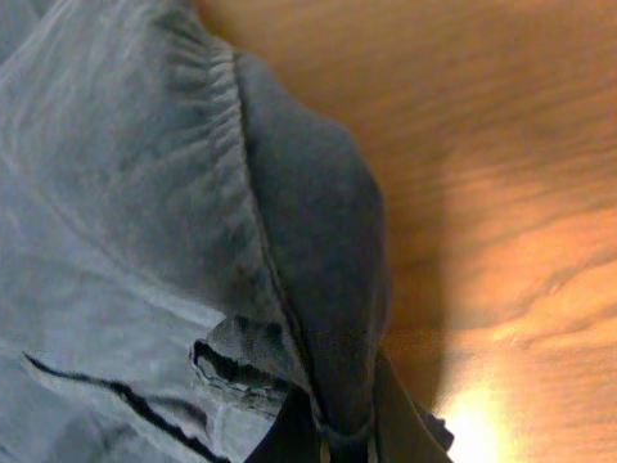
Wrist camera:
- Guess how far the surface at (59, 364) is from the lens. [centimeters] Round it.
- 27 cm.
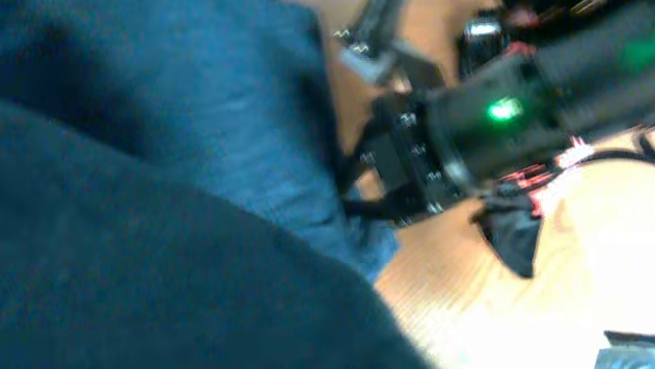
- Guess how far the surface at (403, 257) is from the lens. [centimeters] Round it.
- 32 cm.
